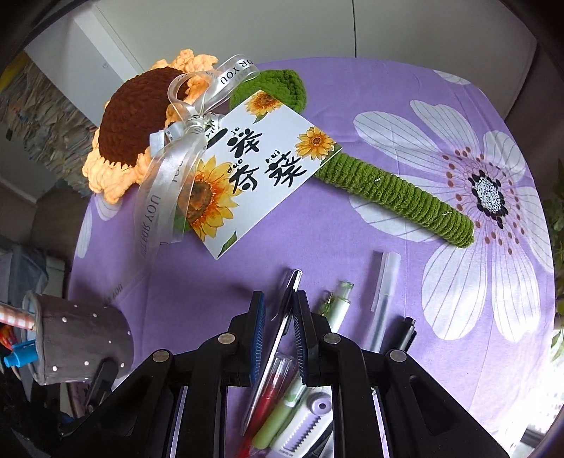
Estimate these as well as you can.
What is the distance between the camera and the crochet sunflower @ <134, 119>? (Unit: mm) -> 145 mm
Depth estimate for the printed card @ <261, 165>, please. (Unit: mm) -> 136 mm
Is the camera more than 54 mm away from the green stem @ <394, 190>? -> yes
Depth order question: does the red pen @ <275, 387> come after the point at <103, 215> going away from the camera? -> no
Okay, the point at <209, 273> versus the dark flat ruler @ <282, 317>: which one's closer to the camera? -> the dark flat ruler @ <282, 317>
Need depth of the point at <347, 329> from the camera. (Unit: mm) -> 122 mm
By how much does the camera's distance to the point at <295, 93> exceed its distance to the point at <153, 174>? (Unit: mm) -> 57 mm
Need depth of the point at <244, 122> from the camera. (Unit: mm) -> 144 mm
